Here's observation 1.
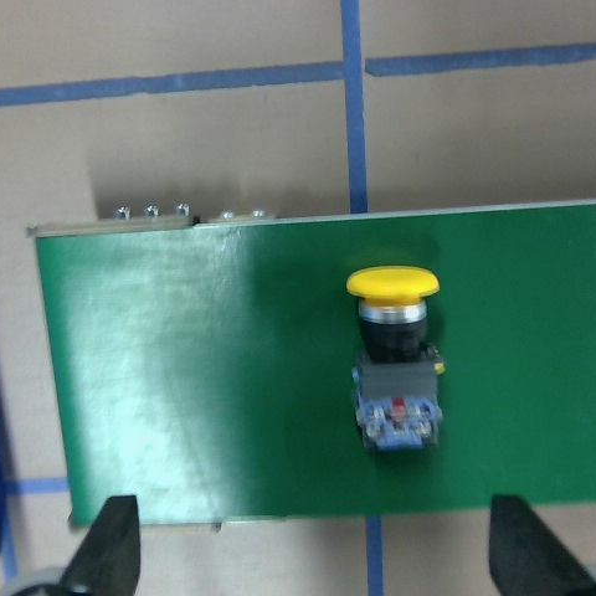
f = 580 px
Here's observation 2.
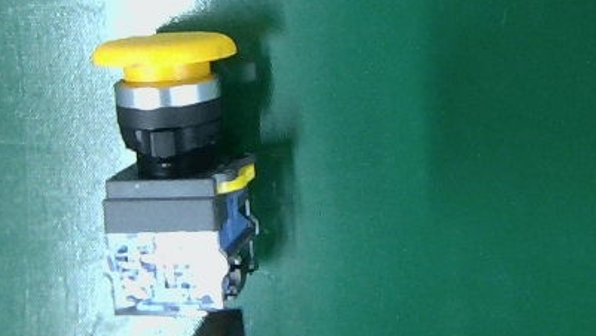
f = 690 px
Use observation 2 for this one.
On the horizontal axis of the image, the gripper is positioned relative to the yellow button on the right.
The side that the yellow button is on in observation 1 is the right.
